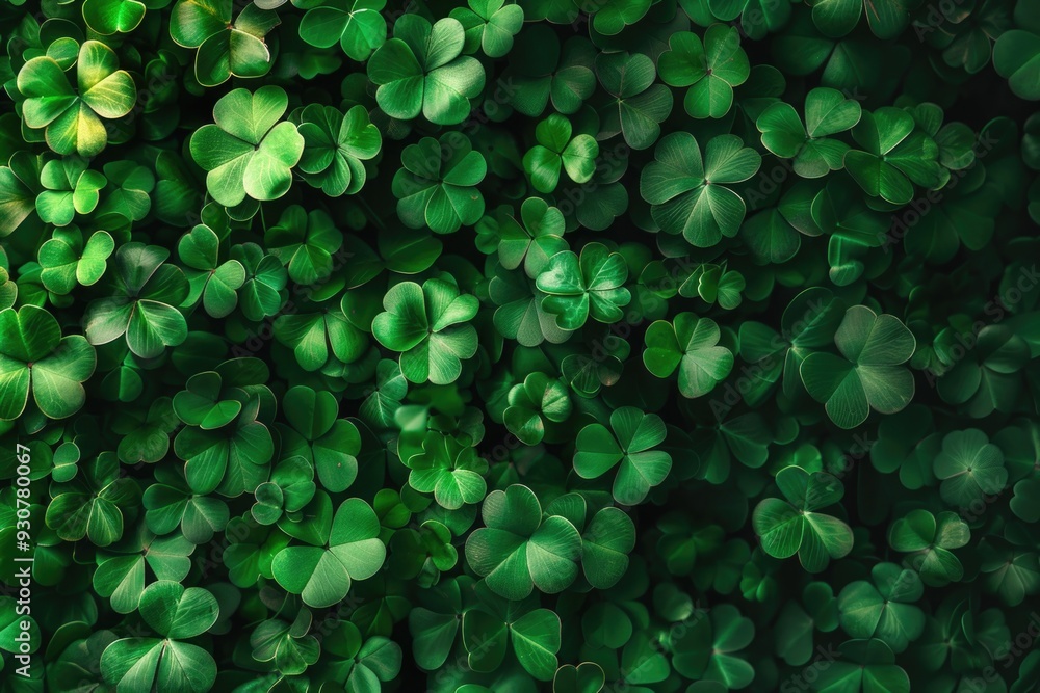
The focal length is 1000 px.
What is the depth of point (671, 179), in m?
0.20
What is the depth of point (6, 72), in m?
0.20
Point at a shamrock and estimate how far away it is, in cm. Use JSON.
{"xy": [698, 186], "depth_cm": 20.3}
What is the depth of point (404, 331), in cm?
20.0
